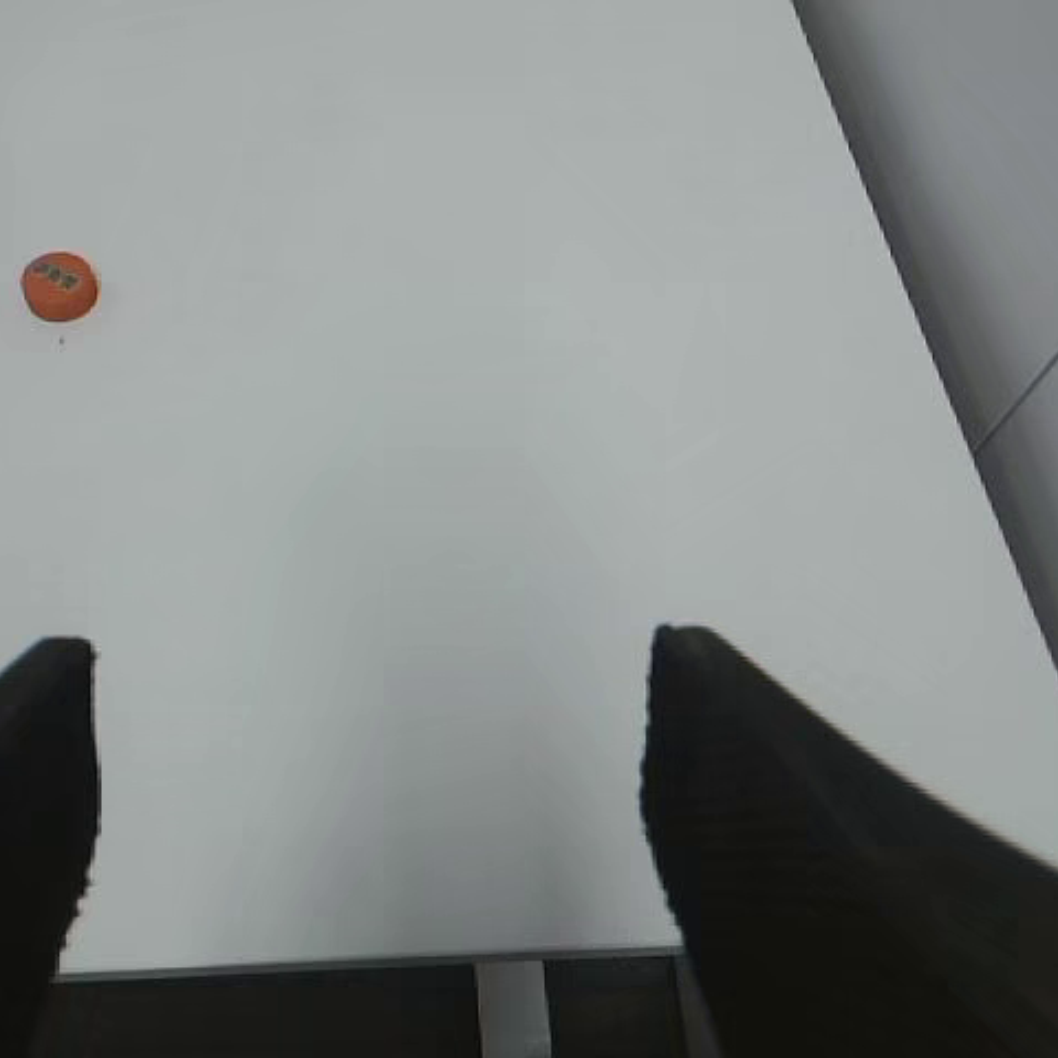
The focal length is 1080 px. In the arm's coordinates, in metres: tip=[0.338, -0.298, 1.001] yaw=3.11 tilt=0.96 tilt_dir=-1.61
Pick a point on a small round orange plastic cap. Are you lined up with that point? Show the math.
Small round orange plastic cap: pixel (58, 281)
Where the gripper would land if lowered vertically: (357, 982)
Offset right in the image: about -0.124 m
Offset up in the image: about 0.267 m
Image right, in the arm's axes = (cos(yaw), sin(yaw)) = (cos(3.11), sin(3.11)) = (-1.000, 0.032)
Image up, in the arm's axes = (-sin(yaw), cos(yaw)) = (-0.032, -1.000)
Move = offset right * image right + offset up * image up = -0.124 * (-1.000, 0.032) + 0.267 * (-0.032, -1.000) = (0.115, -0.271) m
Goal = tip + move = (0.338, -0.298) + (0.115, -0.271) = (0.453, -0.569) m
Length of the move = sqrt(0.115^2 + (-0.271)^2) = 0.294 m
Lined up (within 0.02 m)? 0.294 >= 0.02, so no
